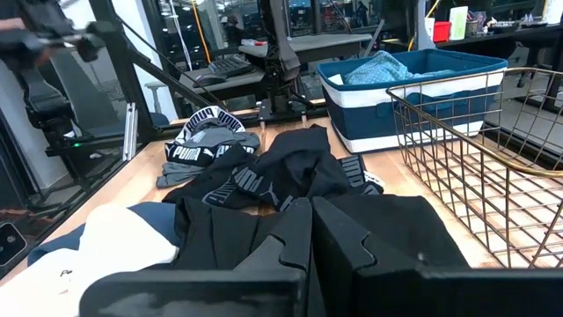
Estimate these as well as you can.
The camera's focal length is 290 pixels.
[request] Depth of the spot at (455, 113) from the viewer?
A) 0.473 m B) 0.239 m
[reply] A
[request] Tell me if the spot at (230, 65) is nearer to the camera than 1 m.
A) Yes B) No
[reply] B
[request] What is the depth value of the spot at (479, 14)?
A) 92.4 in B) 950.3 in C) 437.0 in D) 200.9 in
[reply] A
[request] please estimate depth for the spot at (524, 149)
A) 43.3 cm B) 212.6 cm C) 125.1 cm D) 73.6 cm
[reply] A
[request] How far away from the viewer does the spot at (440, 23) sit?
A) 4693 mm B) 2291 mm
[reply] B
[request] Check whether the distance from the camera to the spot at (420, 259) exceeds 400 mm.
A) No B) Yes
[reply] A
